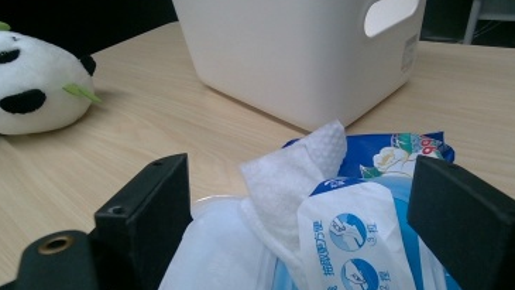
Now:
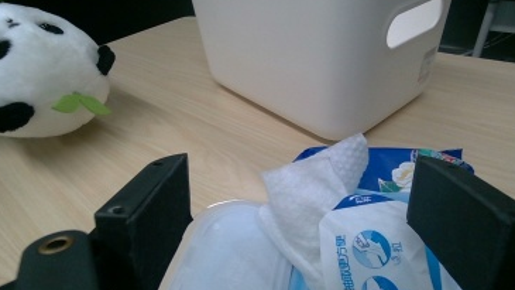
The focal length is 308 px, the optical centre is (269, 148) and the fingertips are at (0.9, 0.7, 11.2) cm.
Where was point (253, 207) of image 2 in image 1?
[235, 201]
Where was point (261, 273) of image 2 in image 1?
[246, 266]
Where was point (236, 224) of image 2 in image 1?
[220, 219]
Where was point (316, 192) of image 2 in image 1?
[294, 180]
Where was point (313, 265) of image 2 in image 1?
[294, 253]
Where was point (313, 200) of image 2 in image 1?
[292, 188]
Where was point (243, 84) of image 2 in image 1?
[228, 83]
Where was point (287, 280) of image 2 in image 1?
[271, 272]
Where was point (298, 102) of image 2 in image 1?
[282, 97]
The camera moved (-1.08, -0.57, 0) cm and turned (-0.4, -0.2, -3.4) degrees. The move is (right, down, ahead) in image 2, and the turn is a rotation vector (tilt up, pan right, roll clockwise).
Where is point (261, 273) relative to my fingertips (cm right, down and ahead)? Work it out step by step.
Same point in image 1: (246, 266)
Lens distortion: small
Without the rotation = (246, 266) rotated by (0.4, 0.2, 3.4) degrees = (240, 262)
Disparity in x = 240 − 261 = -21 px
Pixels from centre = 240 − 269 = -29 px
Depth = (focal length × move right − pixels from centre × move ahead) / disparity = (308 × (-1.08) − (-29) × 0) / (-21) = (-332.64 − 0) / (-21) = -332.64 / (-21) = 15.8 cm
Right of the camera = (x − centre x) × depth / focal length = (261 − 269) × 15.8 / 308 = -0.4 cm
Down from the camera = (y − centre y) × depth / focal length = (273 − 148) × 15.8 / 308 = 6.4 cm
Offset = (right, down, depth) − fingertips = (-0.4, 6.4, 15.8) − (0.9, 0.7, 11.2) = (-1.3, 5.7, 4.6) cm
Is that point where the fingertips would close? no
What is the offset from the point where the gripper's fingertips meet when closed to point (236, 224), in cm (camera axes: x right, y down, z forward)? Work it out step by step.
Same point in image 1: (220, 219)
Lens distortion: small
Without the rotation = (220, 219) rotated by (0.4, 0.2, 3.4) degrees = (217, 214)
Disparity in x = 217 − 236 = -19 px
Pixels from centre = 217 − 269 = -52 px
Depth = (focal length × move right − pixels from centre × move ahead) / disparity = (308 × (-1.08) − (-52) × 0) / (-19) = (-332.64 − 0) / (-19) = -332.64 / (-19) = 17.5 cm
Right of the camera = (x − centre x) × depth / focal length = (236 − 269) × 17.5 / 308 = -1.9 cm
Down from the camera = (y − centre y) × depth / focal length = (224 − 148) × 17.5 / 308 = 4.3 cm
Offset = (right, down, depth) − fingertips = (-1.9, 4.3, 17.5) − (0.9, 0.7, 11.2) = (-2.8, 3.6, 6.3) cm
Is that point where the fingertips would close? no
